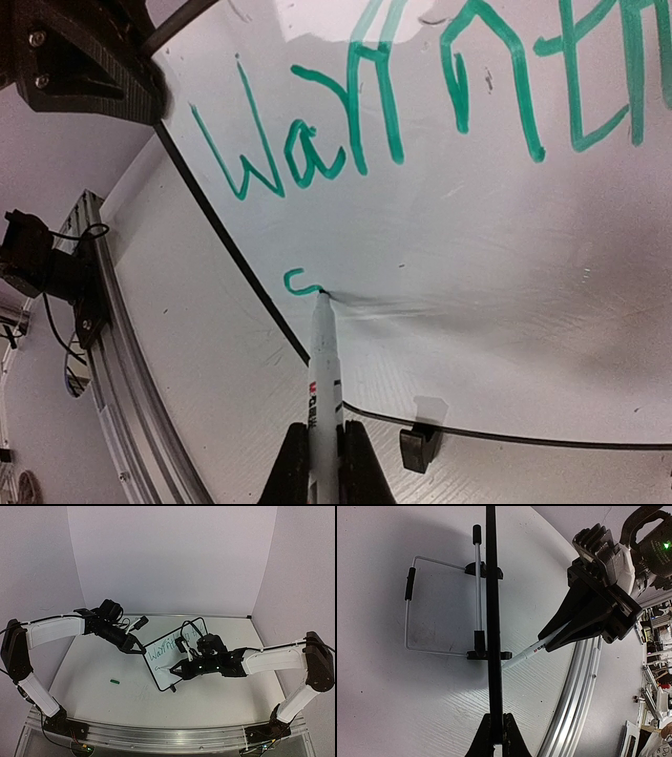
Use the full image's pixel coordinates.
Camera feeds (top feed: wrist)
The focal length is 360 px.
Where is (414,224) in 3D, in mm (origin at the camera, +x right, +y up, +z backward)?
(25, 8, -102)

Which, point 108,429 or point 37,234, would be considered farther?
point 37,234

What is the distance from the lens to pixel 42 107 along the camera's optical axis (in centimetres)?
11.4

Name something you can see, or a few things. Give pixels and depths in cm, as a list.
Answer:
- small green curl (302, 281): 14.1 cm
- white marker (323, 380): 10.1 cm
- whiteboard (504, 273): 9.8 cm

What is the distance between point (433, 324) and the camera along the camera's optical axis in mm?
124

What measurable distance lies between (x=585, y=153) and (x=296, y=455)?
0.098 m

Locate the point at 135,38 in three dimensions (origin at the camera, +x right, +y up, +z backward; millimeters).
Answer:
(-67, 75, -98)

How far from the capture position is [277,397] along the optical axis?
0.250 meters

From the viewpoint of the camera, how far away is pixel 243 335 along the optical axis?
28.6cm

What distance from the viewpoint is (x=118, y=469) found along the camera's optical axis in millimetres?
283

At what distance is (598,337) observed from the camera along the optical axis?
9.4 centimetres

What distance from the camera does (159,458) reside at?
26.8 centimetres

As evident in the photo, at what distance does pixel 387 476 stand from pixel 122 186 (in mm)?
562

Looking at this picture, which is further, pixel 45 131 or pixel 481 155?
pixel 45 131

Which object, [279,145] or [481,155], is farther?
[279,145]

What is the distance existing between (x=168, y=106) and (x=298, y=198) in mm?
57

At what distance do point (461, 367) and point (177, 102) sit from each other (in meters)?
0.144

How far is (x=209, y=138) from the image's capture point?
112mm
